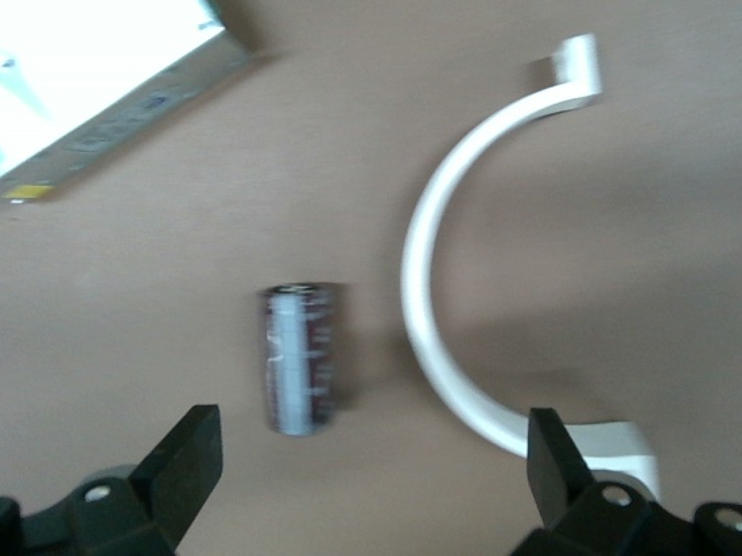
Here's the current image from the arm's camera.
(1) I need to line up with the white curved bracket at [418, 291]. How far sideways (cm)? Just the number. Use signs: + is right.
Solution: 1.5
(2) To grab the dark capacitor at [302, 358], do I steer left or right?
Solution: left
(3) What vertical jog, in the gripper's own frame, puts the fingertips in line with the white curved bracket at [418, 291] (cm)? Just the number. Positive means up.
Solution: 3.5
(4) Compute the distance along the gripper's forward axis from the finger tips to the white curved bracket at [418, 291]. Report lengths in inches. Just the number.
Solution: 2.2
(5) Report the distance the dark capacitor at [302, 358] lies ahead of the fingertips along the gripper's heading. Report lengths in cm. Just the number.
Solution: 5.4
